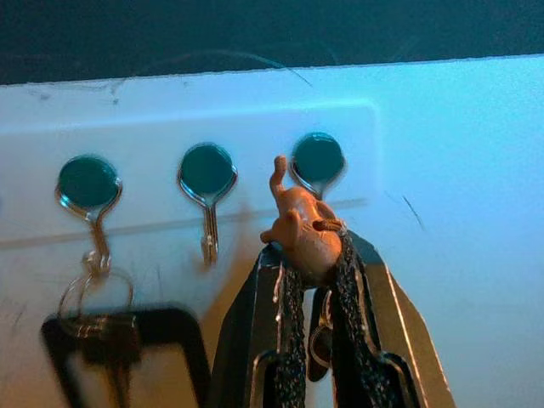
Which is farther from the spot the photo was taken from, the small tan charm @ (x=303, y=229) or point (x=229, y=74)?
Point (x=229, y=74)
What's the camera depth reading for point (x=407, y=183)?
15cm
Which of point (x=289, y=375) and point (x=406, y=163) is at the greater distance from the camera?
Point (x=406, y=163)
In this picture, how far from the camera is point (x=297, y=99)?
14cm
